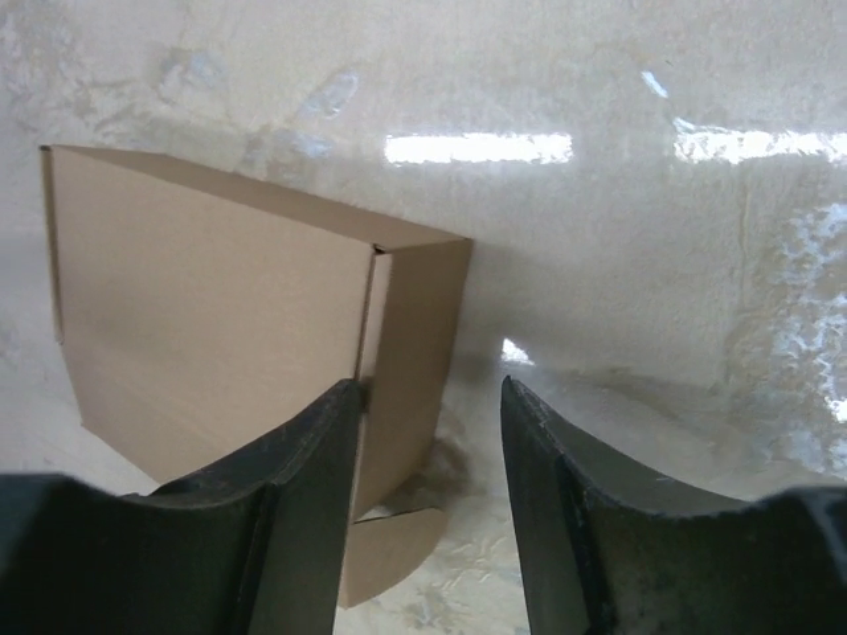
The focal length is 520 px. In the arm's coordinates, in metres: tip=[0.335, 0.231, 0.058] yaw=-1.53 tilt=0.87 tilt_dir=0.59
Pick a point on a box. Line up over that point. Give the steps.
Box: at (219, 296)
Going straight down, the gripper lands at: (493, 358)
Offset right in the image ≈ -0.076 m
Offset up in the image ≈ 0.023 m
Image right, in the arm's axes = (cos(yaw), sin(yaw)) = (cos(-1.53), sin(-1.53)) = (0.041, -0.999)
Image up, in the arm's axes = (-sin(yaw), cos(yaw)) = (0.999, 0.041)
Move = offset right × image right + offset up × image up = -0.076 × (0.041, -0.999) + 0.023 × (0.999, 0.041) = (0.020, 0.077) m
Target = tip + move = (0.335, 0.231) + (0.020, 0.077) = (0.355, 0.308) m
Length of the move = √(0.020² + 0.077²) = 0.080 m
Already lined up (within 0.02 m)? 0.080 ≥ 0.02, so no
